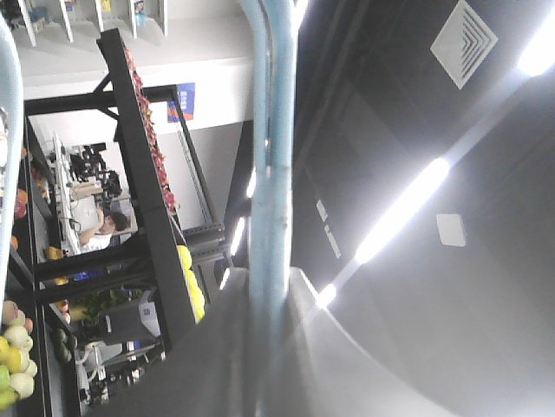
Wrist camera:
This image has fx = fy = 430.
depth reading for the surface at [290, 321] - 10 cm
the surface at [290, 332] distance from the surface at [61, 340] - 248 cm
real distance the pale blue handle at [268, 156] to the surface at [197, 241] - 206 cm
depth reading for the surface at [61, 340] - 222 cm
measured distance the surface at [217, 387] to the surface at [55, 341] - 248 cm
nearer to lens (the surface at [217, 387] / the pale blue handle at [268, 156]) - the surface at [217, 387]
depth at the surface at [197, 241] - 212 cm
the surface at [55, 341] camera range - 219 cm
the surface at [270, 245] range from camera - 11 cm
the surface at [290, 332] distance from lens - 10 cm
